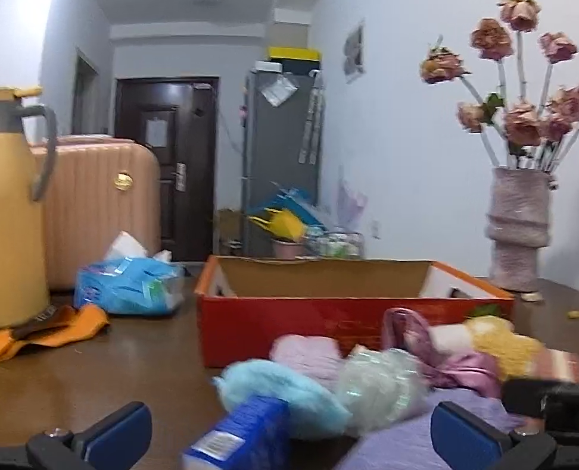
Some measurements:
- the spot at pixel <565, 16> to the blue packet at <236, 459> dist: 116.0 centimeters
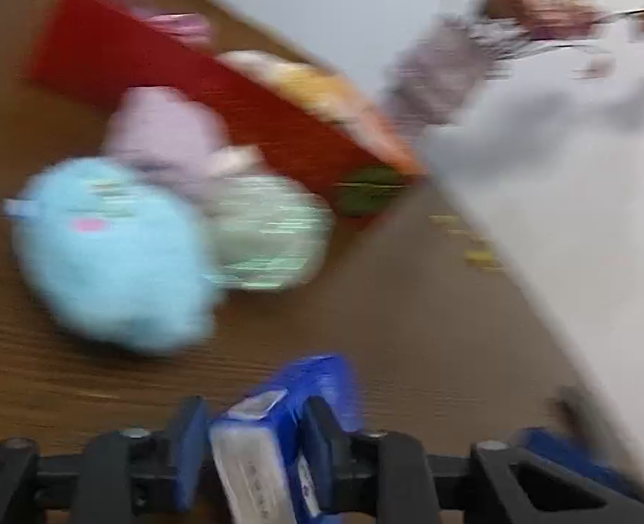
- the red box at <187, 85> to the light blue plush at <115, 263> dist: 19.2 centimeters
